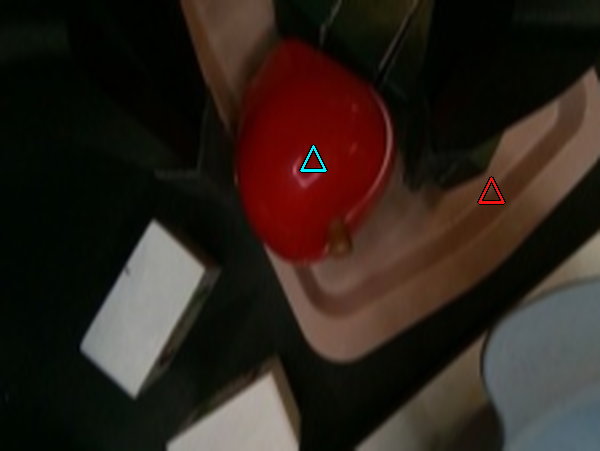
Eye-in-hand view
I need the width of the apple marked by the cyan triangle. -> 44 mm
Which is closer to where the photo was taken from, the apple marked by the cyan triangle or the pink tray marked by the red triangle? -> The apple
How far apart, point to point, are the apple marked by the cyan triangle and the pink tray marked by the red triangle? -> 92 mm
